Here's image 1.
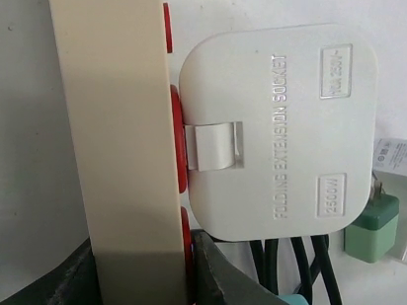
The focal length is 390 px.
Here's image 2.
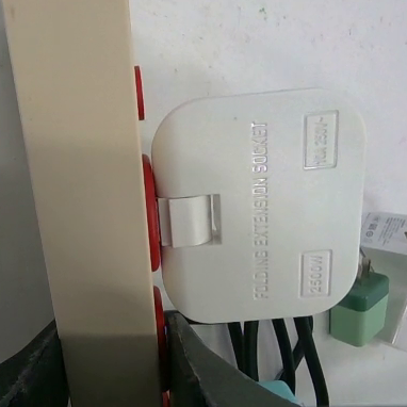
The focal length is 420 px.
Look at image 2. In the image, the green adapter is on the right.
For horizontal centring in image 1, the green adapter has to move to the left.
